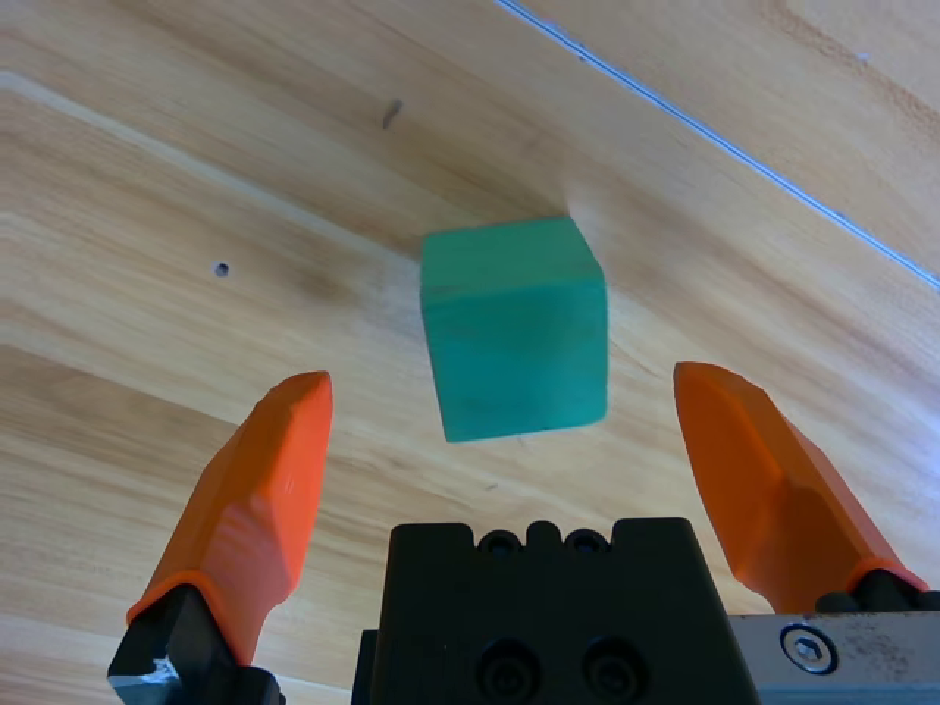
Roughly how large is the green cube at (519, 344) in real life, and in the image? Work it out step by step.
Actual size: about 5.3 cm
Edge pixels: (504, 225), (530, 431)
Size in the image = sqrt((530 - 504)^2 + (431 - 225)^2) = 208 px
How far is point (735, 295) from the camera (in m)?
0.171
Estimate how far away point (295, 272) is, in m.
0.160
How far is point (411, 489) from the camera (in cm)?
20.8
